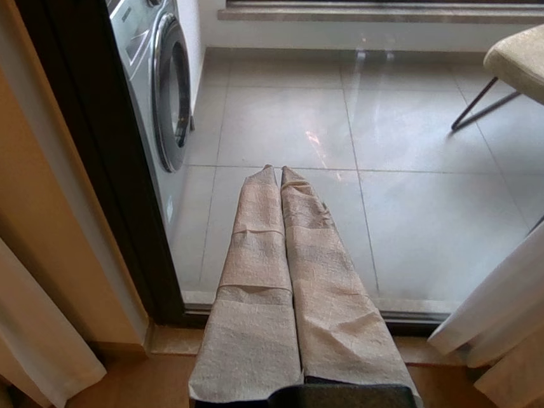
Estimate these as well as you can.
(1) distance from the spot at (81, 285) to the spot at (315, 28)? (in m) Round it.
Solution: 1.7 m.
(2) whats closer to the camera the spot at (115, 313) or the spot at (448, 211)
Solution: The spot at (115, 313).
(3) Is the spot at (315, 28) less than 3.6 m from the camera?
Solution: Yes.
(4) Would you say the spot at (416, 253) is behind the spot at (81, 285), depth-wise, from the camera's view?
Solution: Yes.
